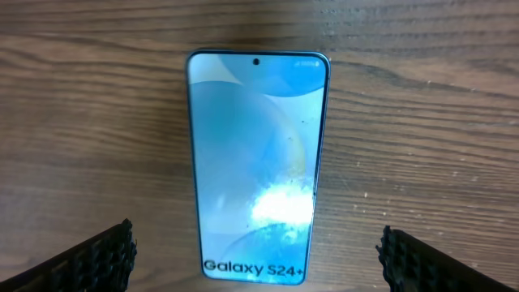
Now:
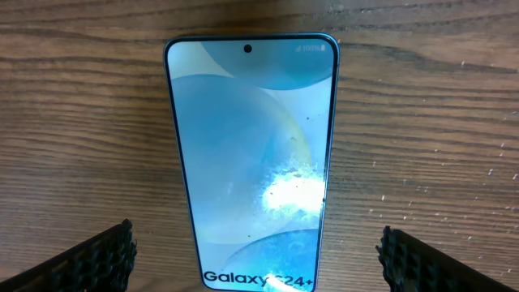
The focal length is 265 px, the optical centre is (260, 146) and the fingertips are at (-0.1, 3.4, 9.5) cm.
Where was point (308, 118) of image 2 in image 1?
[303, 121]
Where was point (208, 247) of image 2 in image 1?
[210, 236]
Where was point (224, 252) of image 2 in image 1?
[224, 241]
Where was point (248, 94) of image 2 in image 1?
[254, 99]
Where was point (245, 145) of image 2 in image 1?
[249, 143]
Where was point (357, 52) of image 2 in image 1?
[344, 69]
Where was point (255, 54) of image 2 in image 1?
[262, 67]
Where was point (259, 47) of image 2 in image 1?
[265, 61]
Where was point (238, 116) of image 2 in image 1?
[245, 118]
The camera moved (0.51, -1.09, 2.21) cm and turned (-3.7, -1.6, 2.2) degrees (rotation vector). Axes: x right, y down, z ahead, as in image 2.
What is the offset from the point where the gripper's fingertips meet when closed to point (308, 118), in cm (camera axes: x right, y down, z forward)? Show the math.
Match in image 1: (303, 121)
Lens distortion: small
With the camera's turn undone = (303, 121) rotated by (3.7, 1.6, -2.2) degrees = (310, 102)
Disparity in y = 102 - 118 = -16 px
Pixels from centre = 102 - 146 = -44 px
Depth = (focal length * move down - pixels from centre * move ahead) / disparity = (265 * (-1.09) - (-44) * 2.21) / (-16) = (-288.85 - (-97.24)) / (-16) = -191.61 / (-16) = 12.0 cm
Right of the camera = (x - centre x) * depth / focal length = (308 - 260) * 12.0 / 265 = 2.2 cm
Down from the camera = (y - centre y) * depth / focal length = (118 - 146) * 12.0 / 265 = -1.3 cm
Offset = (right, down, depth) - fingertips = (2.2, -1.3, 12.0) - (-0.1, 3.4, 9.5) = (2.3, -4.7, 2.5) cm
Would the fingertips close on that exact spot? no
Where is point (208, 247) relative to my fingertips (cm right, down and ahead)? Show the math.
Match in image 1: (210, 236)
Lens distortion: small
With the camera's turn undone = (210, 236) rotated by (3.7, 1.6, -2.2) degrees = (222, 219)
Disparity in y = 219 - 247 = -28 px
Pixels from centre = 219 - 146 = 73 px
Depth = (focal length * move down - pixels from centre * move ahead) / disparity = (265 * (-1.09) - 73 * 2.21) / (-28) = (-288.85 - 161.33) / (-28) = -450.18 / (-28) = 16.1 cm
Right of the camera = (x - centre x) * depth / focal length = (208 - 260) * 16.1 / 265 = -3.2 cm
Down from the camera = (y - centre y) * depth / focal length = (247 - 146) * 16.1 / 265 = 6.1 cm
Offset = (right, down, depth) - fingertips = (-3.2, 6.1, 16.1) - (-0.1, 3.4, 9.5) = (-3.1, 2.7, 6.6) cm
Would the fingertips close on that exact spot? no
